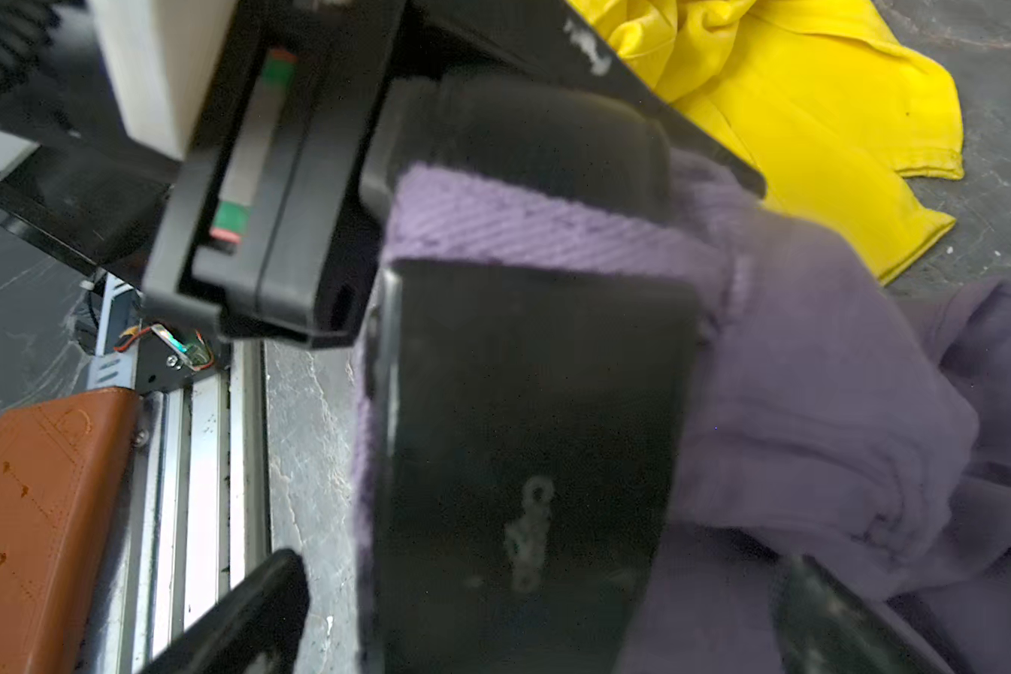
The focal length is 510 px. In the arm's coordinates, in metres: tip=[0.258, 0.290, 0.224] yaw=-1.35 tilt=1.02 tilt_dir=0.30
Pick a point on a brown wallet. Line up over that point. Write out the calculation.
Brown wallet: pixel (10, 554)
Where the gripper would land: (597, 601)
Gap right in the picture ≈ -0.355 m
Gap up in the picture ≈ 0.022 m
Picture right, in the arm's axes = (cos(yaw), sin(yaw)) = (cos(-1.35), sin(-1.35)) = (0.219, -0.976)
Picture up, in the arm's axes = (-sin(yaw), cos(yaw)) = (0.976, 0.219)
Move = gap right × picture right + gap up × picture up = -0.355 × (0.219, -0.976) + 0.022 × (0.976, 0.219) = (-0.056, 0.351) m
New position = tip + move = (0.258, 0.290) + (-0.056, 0.351) = (0.202, 0.641) m
Length of the move = √((-0.056)² + 0.351²) = 0.355 m
Lined up already (within 0.02 m)? 0.355 ≥ 0.02, so no
